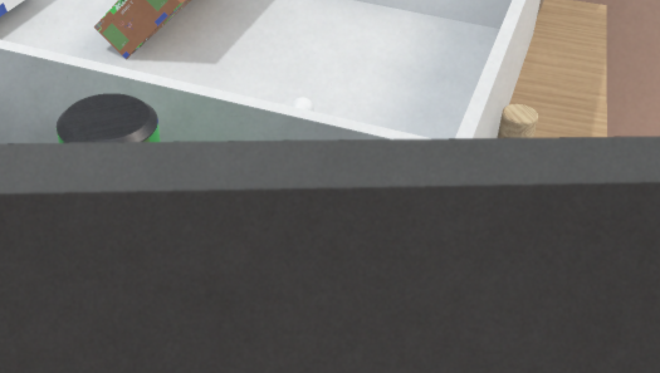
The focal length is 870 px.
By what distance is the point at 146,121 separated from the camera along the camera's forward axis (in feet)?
1.513

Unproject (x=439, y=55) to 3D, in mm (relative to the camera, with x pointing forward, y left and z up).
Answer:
(799, -101, 121)

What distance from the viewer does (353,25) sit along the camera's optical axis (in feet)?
2.750

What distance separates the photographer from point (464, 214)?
215 millimetres

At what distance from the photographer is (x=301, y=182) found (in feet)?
0.682

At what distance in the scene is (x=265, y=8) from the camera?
85.9 centimetres

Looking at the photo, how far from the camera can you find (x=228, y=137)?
0.522 metres

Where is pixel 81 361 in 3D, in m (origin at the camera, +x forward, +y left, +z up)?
(0.236, 0.068, -0.048)

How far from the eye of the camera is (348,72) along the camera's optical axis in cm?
76.8

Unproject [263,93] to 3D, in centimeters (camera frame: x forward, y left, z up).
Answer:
(73.4, 5.6, 7.9)

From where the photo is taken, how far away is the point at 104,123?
0.458 meters

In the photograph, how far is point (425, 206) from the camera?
21.3cm
